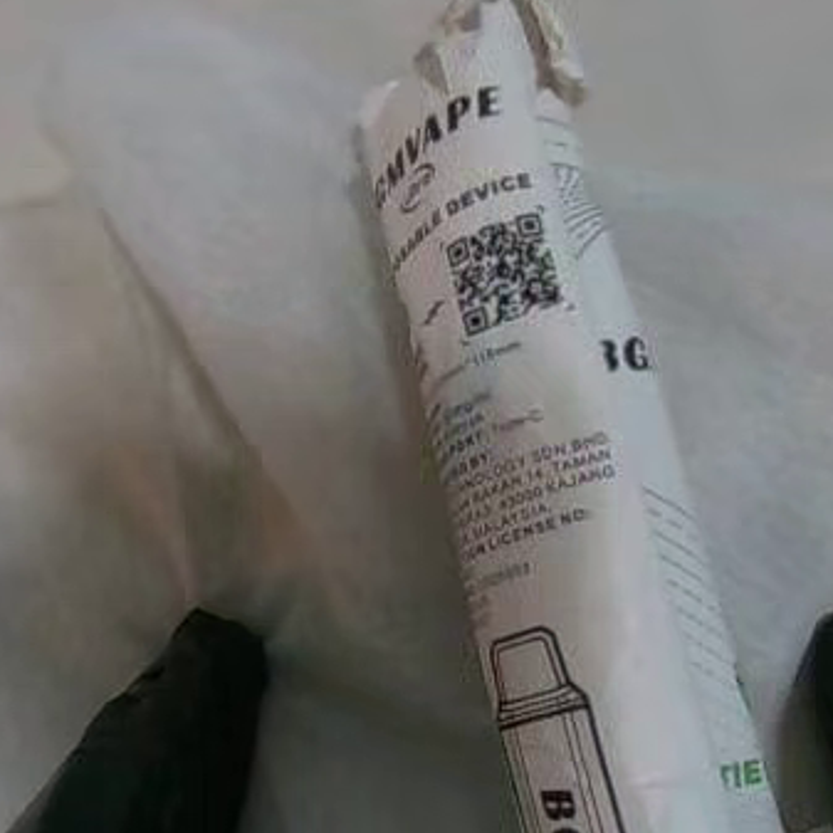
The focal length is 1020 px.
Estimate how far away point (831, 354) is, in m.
0.10
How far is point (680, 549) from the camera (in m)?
0.08
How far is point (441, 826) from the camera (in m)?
0.10
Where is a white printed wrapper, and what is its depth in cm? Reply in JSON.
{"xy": [621, 710], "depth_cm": 7.6}
